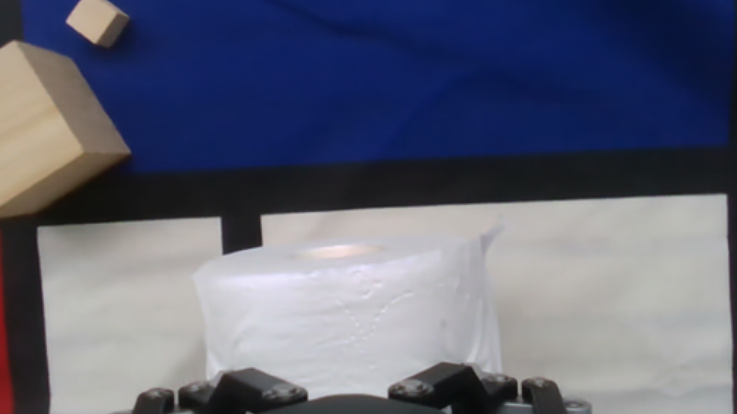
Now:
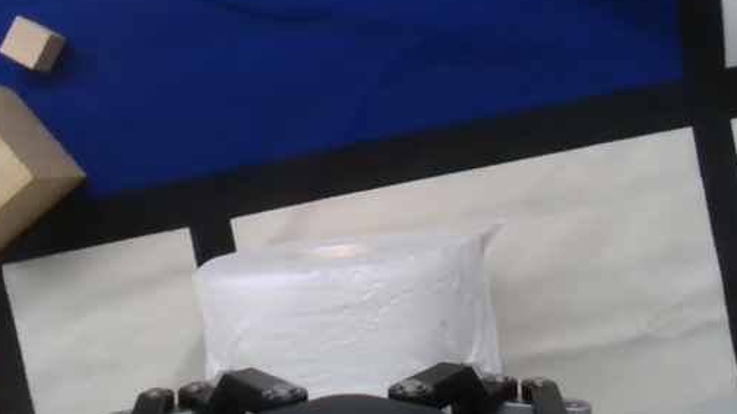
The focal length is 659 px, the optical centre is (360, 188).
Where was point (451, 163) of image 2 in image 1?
[482, 193]
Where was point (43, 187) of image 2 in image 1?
[89, 161]
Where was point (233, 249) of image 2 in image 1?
[259, 244]
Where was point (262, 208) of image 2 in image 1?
[293, 209]
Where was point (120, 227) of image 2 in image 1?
[155, 207]
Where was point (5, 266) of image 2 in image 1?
[40, 228]
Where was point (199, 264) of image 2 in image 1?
[222, 254]
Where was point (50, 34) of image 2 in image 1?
[117, 12]
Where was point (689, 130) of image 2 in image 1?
[723, 197]
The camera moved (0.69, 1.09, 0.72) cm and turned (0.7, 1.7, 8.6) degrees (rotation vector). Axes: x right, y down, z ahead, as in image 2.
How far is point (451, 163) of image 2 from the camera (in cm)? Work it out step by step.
In image 1: (482, 193)
Lens distortion: small
With the camera's turn undone = (482, 193) rotated by (-0.7, -1.7, -8.6) degrees = (462, 184)
Shift in y = 184 - 163 = 21 px
Pixels from centre = 184 - 188 = -4 px
Depth = (focal length * move down - pixels from centre * move ahead) / shift = (659 * 1.09 - (-4) * 0.72) / 21 = (718.31 - (-2.88)) / 21 = 721.19 / 21 = 34.3 cm
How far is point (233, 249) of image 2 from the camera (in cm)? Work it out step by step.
In image 1: (259, 244)
Lens distortion: small
With the camera's turn undone = (259, 244) rotated by (-0.7, -1.7, -8.6) degrees = (249, 268)
Shift in y = 268 - 249 = 19 px
Pixels from centre = 268 - 188 = 80 px
Depth = (focal length * move down - pixels from centre * move ahead) / shift = (659 * 1.09 - 80 * 0.72) / 19 = (718.31 - 57.6) / 19 = 660.71 / 19 = 34.8 cm
